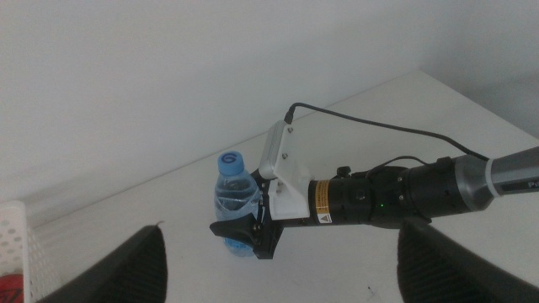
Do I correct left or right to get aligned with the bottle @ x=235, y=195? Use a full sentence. Horizontally, the bottle @ x=235, y=195 is offset from the gripper to the left.
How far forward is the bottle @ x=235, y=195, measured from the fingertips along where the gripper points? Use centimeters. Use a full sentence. In the pointing direction, the distance still to close between the jaws and the bottle @ x=235, y=195 is 31.8 centimeters.
